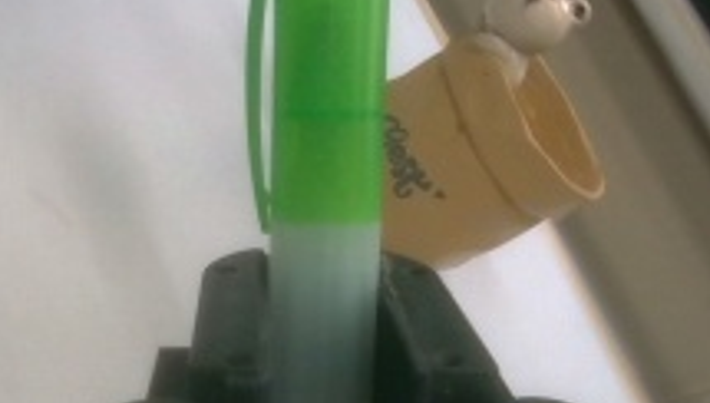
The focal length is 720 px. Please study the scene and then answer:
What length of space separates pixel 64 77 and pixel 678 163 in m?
1.655

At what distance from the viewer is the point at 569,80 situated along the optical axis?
1.732m

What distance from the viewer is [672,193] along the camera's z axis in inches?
66.34

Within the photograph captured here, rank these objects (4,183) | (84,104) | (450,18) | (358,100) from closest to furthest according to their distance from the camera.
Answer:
(358,100) → (4,183) → (84,104) → (450,18)

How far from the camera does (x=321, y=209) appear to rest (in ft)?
0.270

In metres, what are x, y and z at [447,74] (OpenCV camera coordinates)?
(0.031, -0.045, 0.267)

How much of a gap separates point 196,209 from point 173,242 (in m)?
0.018

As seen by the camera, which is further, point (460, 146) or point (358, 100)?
point (460, 146)

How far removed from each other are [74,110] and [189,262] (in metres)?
0.055

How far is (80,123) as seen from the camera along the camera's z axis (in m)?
0.197

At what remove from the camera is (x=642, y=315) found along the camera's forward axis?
1.758m

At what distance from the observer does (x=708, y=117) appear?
61.56 inches

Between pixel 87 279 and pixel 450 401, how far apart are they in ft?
0.420

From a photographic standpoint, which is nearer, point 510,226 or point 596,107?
point 510,226

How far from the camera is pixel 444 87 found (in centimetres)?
26.6

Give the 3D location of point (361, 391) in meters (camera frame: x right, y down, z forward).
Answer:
(0.001, 0.023, 0.084)

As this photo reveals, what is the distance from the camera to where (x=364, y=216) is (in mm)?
83
